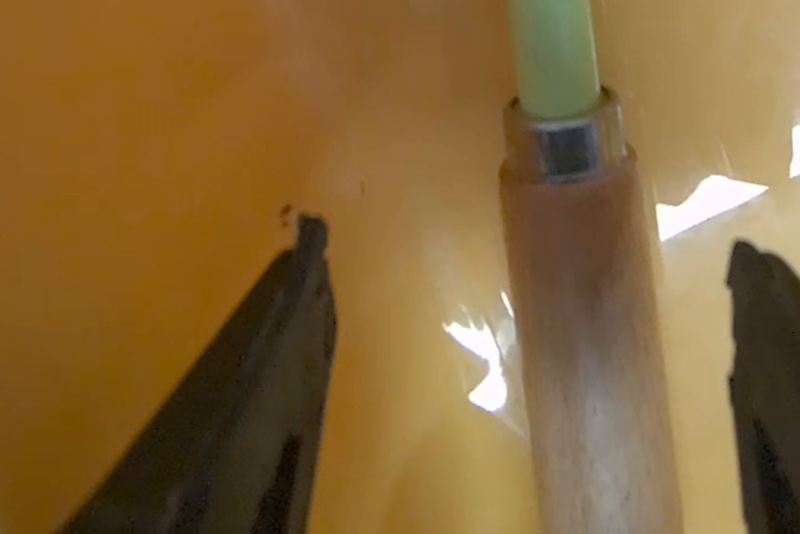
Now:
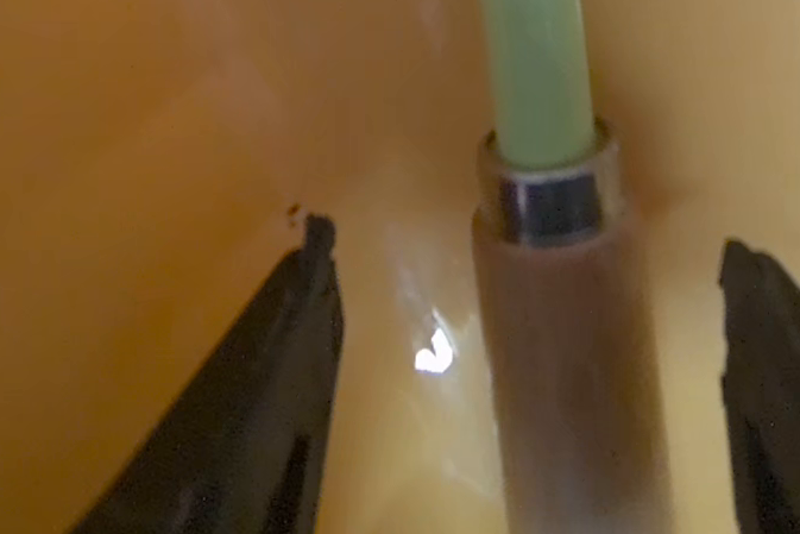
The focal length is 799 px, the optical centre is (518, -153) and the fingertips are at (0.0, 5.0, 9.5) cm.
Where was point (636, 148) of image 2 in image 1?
[634, 116]
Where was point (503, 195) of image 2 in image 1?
[526, 145]
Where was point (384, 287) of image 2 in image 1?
[412, 247]
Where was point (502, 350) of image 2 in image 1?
[526, 272]
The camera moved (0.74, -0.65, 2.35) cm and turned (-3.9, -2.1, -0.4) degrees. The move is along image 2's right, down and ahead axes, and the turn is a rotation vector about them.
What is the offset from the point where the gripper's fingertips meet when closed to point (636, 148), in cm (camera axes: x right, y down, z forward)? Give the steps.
In image 1: (634, 116)
Lens distortion: small
With the camera's turn undone = (634, 116) rotated by (3.9, 2.1, 0.4) degrees = (660, 59)
Disparity in y = 59 − 148 = -89 px
Pixels from centre = 59 − (-153) = 212 px
Depth = (focal length × move down − pixels from centre × move ahead) / disparity = (799 × (-0.65) − 212 × 2.35) / (-89) = (-519.35 − 498.2) / (-89) = -1017.55 / (-89) = 11.4 cm
Right of the camera ≈ 1.7 cm
Down from the camera ≈ 4.1 cm
Offset = (right, down, depth) − fingertips = (1.7, 4.1, 11.4) − (0.0, 5.0, 9.5) = (1.7, -0.9, 1.9) cm
Between the fingers? no
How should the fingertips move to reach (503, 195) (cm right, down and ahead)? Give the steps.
In image 1: (526, 145)
Lens distortion: small
With the camera's turn undone = (526, 145) rotated by (3.9, 2.1, 0.4) degrees = (553, 85)
Disparity in y = 85 − 195 = -110 px
Pixels from centre = 85 − (-153) = 238 px
Depth = (focal length × move down − pixels from centre × move ahead) / disparity = (799 × (-0.65) − 238 × 2.35) / (-110) = (-519.35 − 559.3) / (-110) = -1078.65 / (-110) = 9.8 cm
Right of the camera ≈ -0.2 cm
Down from the camera ≈ 4.0 cm
Offset = (right, down, depth) − fingertips = (-0.2, 4.0, 9.8) − (0.0, 5.0, 9.5) = (-0.2, -1.0, 0.3) cm
Between the fingers? maybe
